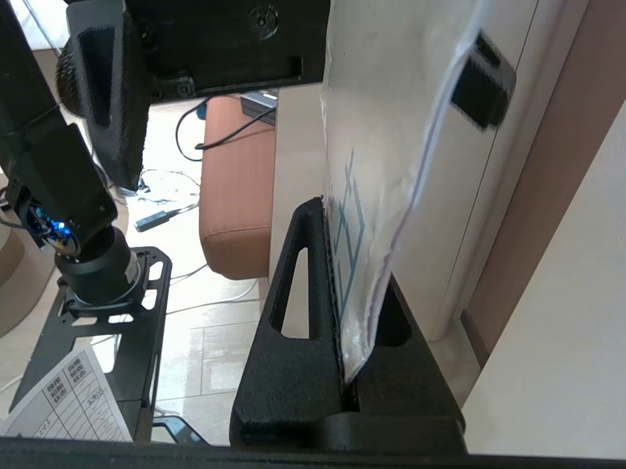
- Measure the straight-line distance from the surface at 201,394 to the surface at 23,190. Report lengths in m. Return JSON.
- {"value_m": 0.730}
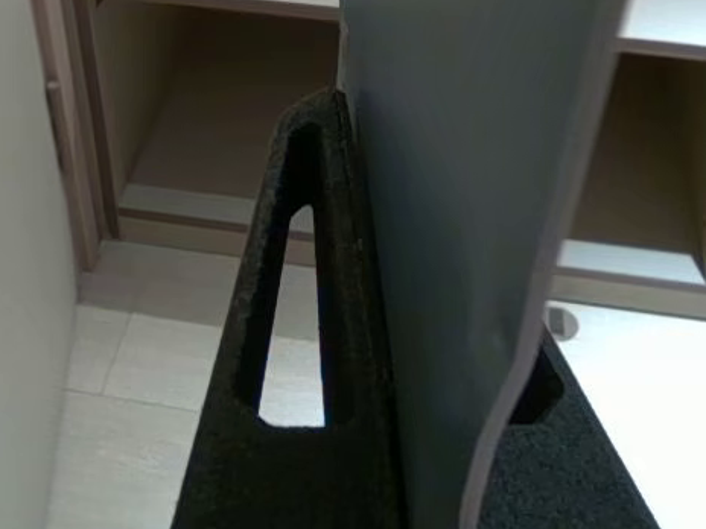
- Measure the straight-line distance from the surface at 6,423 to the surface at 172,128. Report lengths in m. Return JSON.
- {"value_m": 0.668}
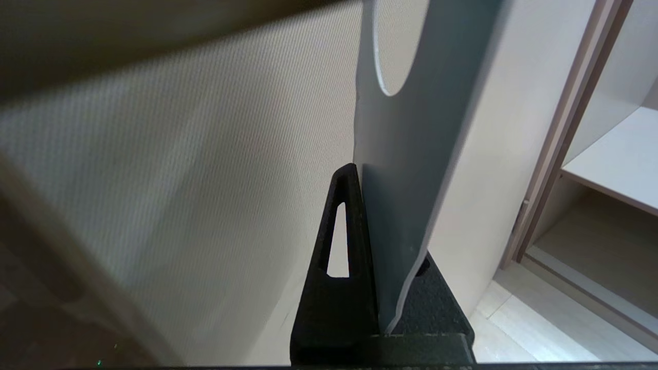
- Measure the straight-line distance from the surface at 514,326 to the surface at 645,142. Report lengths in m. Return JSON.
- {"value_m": 0.627}
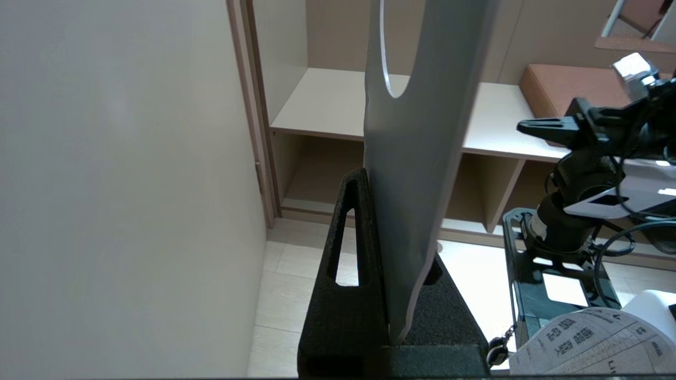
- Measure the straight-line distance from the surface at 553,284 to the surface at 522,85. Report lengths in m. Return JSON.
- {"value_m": 0.981}
